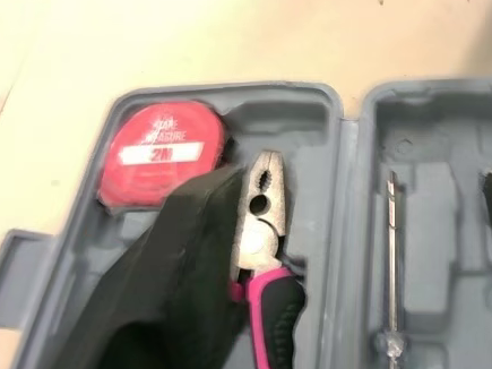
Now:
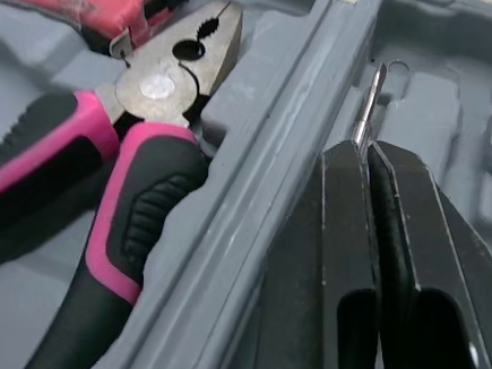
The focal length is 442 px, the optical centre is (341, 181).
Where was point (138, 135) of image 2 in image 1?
[256, 285]
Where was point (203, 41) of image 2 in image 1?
[265, 193]
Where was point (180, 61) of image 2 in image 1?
[257, 216]
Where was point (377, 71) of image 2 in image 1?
[389, 161]
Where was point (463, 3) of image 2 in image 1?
[436, 88]
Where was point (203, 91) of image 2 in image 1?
[280, 233]
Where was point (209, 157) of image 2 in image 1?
[300, 276]
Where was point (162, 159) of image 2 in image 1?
[276, 298]
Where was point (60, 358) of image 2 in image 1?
out of view
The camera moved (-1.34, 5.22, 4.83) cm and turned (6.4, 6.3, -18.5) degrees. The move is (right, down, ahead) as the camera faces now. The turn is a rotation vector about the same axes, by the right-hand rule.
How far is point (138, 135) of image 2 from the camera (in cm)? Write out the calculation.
In image 1: (256, 285)
Lens distortion: small
Without the rotation = (256, 285) rotated by (-6.4, -6.3, 18.5) degrees = (163, 299)
Disparity in y = 299 − 135 = 164 px
Pixels from centre = 299 − 181 = 118 px
Depth = (focal length × move down − pixels from centre × move ahead) ÷ disparity = (442 × 5.22 − 118 × 4.83) ÷ 164 = (2307.24 − 569.94) ÷ 164 = 1737.3 ÷ 164 = 10.6 cm
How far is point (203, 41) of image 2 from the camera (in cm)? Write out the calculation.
In image 1: (265, 193)
Lens distortion: small
Without the rotation = (265, 193) rotated by (-6.4, -6.3, 18.5) degrees = (206, 209)
Disparity in y = 209 − 41 = 168 px
Pixels from centre = 209 − 181 = 28 px
Depth = (focal length × move down − pixels from centre × move ahead) ÷ disparity = (442 × 5.22 − 28 × 4.83) ÷ 168 = (2307.24 − 135.24) ÷ 168 = 2172 ÷ 168 = 12.9 cm
